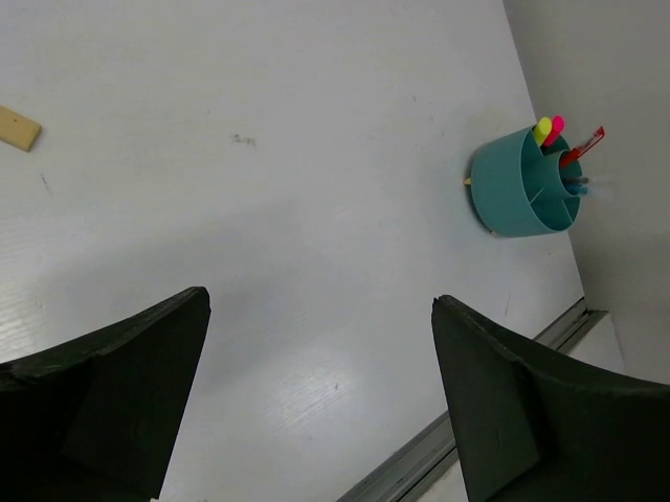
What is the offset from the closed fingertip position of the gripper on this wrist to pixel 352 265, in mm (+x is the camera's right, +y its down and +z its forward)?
(26, -5, 320)

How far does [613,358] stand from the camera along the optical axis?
2.513 feet

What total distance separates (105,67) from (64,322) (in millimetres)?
216

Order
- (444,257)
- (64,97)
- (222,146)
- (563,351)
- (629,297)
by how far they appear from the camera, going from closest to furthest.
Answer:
(64,97)
(222,146)
(444,257)
(563,351)
(629,297)

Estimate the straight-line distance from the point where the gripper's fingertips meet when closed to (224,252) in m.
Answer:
0.261

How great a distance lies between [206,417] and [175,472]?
0.049 metres

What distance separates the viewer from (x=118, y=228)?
0.342 m

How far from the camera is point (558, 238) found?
717 mm

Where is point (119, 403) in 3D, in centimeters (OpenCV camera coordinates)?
(-4.8, 3.3, 9.1)

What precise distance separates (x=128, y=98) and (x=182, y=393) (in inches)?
12.60

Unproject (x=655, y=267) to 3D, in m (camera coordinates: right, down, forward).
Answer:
(0.547, 0.021, 0.693)

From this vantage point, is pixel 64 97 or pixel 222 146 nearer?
pixel 64 97

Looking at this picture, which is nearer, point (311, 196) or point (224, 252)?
point (224, 252)

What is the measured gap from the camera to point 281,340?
0.413 metres

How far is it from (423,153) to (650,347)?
580mm

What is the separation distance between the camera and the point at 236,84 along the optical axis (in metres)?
0.414

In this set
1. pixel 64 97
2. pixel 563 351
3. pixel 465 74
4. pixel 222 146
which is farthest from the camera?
pixel 563 351

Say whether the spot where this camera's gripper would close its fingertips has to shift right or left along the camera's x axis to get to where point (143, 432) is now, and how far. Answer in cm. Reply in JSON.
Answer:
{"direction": "left", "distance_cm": 4.2}

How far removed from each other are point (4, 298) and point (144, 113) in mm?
186

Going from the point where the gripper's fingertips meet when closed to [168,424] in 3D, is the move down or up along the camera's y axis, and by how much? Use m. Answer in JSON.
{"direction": "down", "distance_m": 0.032}

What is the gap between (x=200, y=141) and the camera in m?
0.388

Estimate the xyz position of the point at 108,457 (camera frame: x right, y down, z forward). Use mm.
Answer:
(-49, 44, 87)

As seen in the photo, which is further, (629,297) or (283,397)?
(629,297)

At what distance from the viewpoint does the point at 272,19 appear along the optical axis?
17.53 inches

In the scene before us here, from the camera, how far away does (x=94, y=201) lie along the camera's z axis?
33.5 cm

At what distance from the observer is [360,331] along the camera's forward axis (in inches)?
18.37

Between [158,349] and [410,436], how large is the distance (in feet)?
1.477
